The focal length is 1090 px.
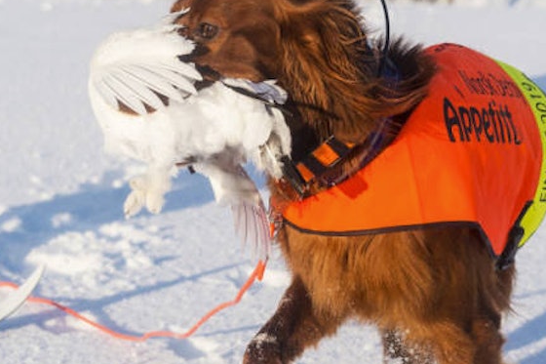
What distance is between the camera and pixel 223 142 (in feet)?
7.11

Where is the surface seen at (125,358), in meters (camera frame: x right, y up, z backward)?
(-0.45, -0.54, -3.37)

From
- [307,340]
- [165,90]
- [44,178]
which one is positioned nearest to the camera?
[165,90]

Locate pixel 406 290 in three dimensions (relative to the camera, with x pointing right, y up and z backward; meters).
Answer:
(0.28, -0.23, -2.42)

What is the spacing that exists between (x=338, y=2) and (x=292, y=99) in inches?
8.6

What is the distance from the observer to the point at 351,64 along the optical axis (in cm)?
225

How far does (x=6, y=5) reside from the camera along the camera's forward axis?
11.6m

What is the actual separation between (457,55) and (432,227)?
2.12 ft

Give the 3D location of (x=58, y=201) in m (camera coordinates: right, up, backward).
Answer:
(-0.97, -0.09, -4.89)

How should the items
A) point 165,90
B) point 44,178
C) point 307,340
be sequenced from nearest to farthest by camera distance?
point 165,90, point 307,340, point 44,178

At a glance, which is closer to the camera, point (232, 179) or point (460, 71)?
point (232, 179)

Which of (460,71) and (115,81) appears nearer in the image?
(115,81)

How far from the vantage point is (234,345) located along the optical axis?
3471mm

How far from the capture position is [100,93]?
2.09 metres

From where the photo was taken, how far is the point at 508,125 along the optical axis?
275cm

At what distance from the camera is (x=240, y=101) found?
213 cm

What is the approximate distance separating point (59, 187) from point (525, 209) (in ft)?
9.02

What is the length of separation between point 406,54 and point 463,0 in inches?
969

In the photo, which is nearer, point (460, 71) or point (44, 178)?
point (460, 71)

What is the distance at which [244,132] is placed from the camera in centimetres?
214

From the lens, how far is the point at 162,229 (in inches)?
180

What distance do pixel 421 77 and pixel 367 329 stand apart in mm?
1279

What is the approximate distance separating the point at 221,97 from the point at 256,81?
3.3 inches
